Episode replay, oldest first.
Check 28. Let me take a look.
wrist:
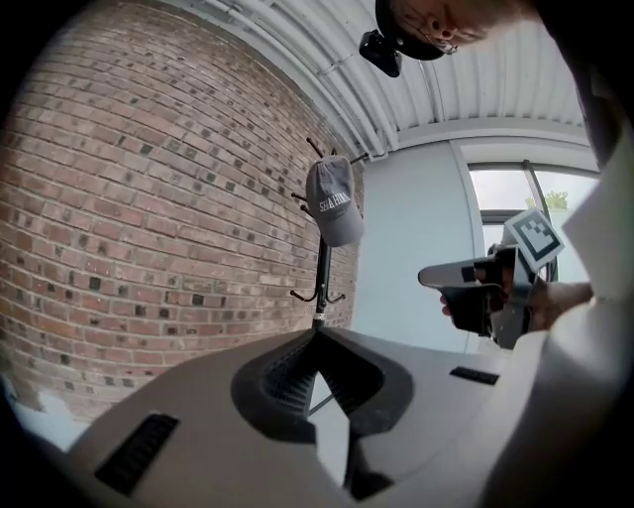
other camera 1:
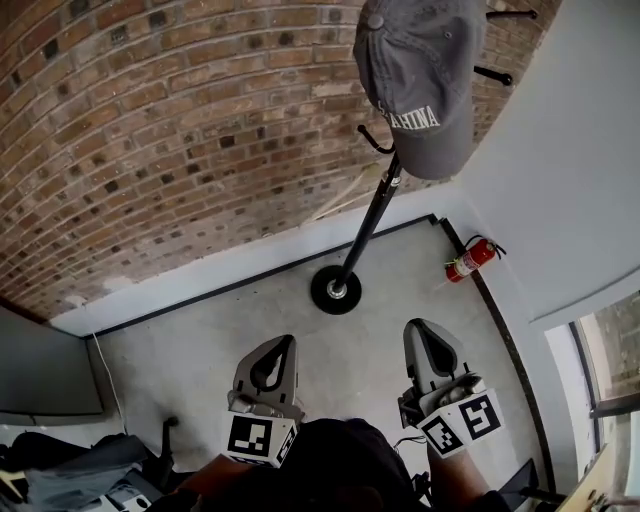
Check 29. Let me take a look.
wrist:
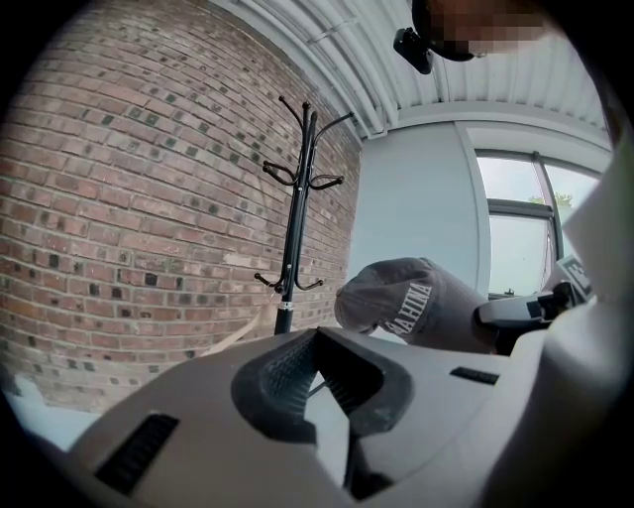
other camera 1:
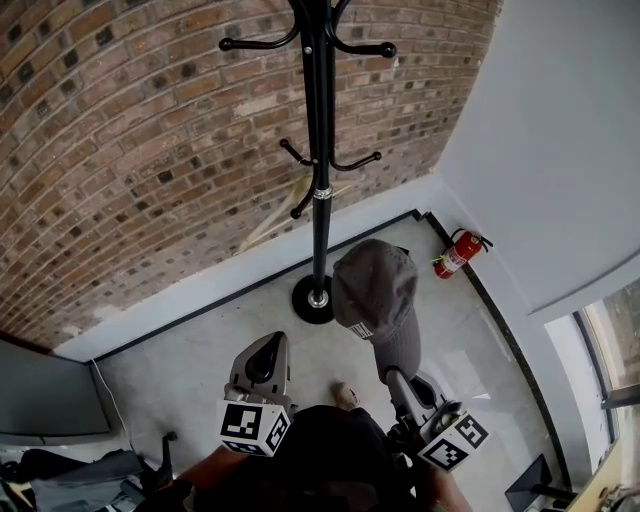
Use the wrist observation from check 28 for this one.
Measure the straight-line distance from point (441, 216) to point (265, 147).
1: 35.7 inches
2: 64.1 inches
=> 2
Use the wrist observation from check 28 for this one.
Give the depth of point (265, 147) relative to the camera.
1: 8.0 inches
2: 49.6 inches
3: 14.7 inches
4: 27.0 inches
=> 4
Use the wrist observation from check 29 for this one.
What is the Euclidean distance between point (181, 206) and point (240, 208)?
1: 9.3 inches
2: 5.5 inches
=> 1
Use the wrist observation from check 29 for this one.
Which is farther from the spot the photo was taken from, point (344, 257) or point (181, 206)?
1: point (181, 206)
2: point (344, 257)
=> 2
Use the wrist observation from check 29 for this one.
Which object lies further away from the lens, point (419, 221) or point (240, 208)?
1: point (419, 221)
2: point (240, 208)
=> 1
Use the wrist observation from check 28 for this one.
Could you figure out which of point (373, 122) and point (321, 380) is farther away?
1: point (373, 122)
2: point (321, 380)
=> 1
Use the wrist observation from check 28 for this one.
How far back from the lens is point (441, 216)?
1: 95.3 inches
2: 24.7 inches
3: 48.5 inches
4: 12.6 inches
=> 3
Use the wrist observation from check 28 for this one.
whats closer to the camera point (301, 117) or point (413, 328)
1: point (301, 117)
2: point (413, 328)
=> 1
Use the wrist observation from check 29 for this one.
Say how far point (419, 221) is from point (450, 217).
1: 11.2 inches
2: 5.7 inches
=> 1
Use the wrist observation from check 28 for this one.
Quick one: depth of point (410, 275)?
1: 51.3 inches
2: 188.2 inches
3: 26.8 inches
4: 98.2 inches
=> 1
